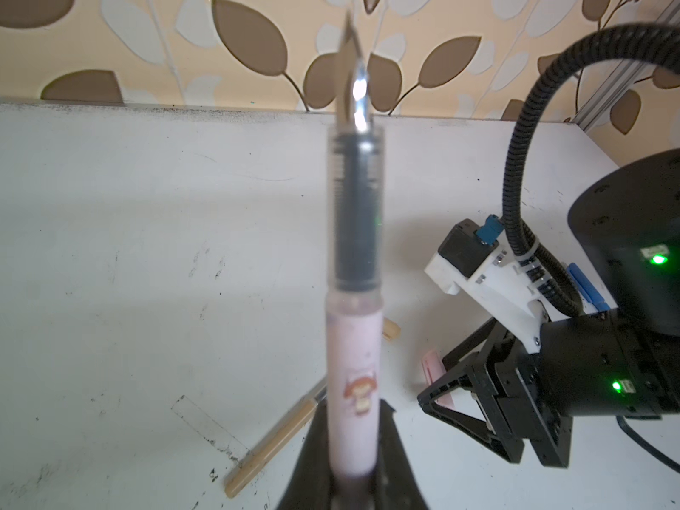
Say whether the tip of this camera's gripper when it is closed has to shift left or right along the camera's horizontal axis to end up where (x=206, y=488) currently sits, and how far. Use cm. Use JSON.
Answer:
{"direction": "left", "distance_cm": 10.0}

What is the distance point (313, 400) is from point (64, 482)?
0.568ft

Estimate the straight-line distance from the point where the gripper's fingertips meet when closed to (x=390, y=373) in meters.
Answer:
0.20

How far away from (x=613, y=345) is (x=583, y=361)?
0.02 meters

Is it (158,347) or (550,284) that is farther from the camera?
(158,347)

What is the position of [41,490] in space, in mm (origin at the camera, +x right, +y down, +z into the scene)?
(-199, 147, 200)

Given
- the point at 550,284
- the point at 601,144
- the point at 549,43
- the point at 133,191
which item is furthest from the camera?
the point at 601,144

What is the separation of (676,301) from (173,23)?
54.0 centimetres

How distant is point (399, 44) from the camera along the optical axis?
46.0cm

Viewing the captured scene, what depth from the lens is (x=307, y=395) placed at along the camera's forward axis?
254mm

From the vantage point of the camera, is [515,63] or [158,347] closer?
[158,347]

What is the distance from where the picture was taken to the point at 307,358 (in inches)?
10.69

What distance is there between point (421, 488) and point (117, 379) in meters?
0.26

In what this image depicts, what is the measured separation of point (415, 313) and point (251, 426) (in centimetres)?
18.9

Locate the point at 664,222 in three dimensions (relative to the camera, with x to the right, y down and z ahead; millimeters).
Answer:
(130, -12, 107)

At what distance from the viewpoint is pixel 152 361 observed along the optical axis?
25.0 centimetres

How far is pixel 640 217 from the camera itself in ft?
0.38

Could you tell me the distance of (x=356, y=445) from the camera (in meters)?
0.06

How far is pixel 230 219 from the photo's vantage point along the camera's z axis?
0.34m

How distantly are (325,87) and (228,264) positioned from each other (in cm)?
34.4

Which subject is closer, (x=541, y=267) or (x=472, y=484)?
(x=541, y=267)

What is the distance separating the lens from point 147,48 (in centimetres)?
39.7

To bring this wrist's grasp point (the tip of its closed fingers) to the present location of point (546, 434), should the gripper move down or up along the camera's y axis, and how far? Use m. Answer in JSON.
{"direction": "down", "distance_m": 0.046}

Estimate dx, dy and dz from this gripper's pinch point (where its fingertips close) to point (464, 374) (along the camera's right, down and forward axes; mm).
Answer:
(83, 27, 100)

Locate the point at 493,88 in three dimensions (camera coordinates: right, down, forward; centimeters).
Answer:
(31.3, -31.6, 56.0)

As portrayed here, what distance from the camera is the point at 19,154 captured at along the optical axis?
1.124ft

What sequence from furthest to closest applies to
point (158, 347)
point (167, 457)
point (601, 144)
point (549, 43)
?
point (601, 144) > point (549, 43) > point (158, 347) > point (167, 457)
